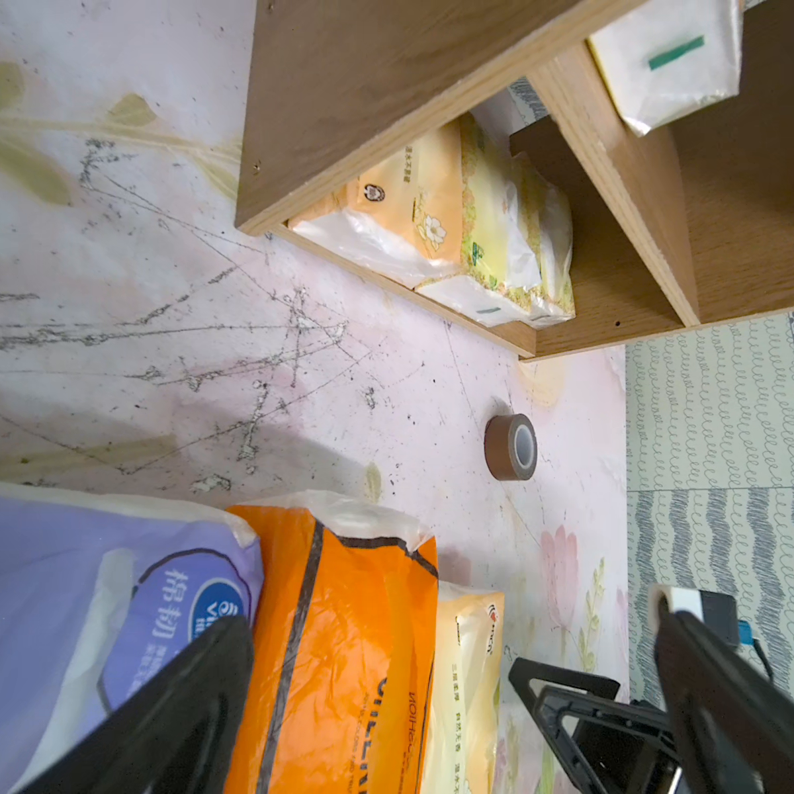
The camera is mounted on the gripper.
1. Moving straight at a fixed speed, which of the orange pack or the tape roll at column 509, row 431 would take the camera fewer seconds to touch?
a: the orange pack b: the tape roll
a
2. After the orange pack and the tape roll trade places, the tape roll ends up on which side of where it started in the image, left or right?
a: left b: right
a
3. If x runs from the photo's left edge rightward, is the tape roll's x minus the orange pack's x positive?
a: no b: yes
b
